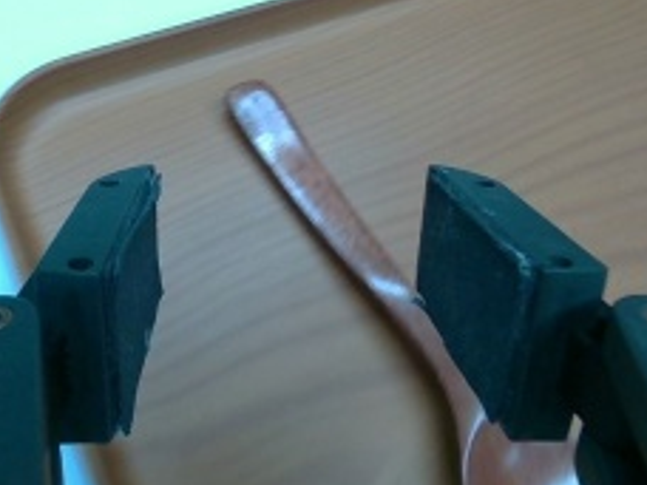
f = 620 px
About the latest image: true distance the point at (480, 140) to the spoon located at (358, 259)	3 inches
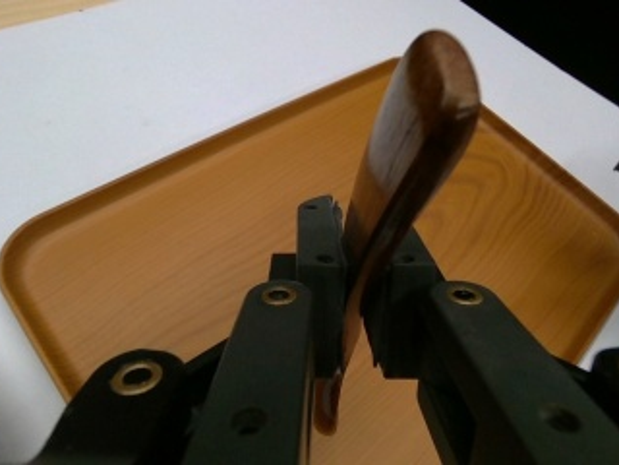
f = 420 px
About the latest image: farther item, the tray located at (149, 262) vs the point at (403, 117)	the tray located at (149, 262)
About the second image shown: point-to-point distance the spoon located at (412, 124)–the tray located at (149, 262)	9 inches
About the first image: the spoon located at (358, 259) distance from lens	7 inches
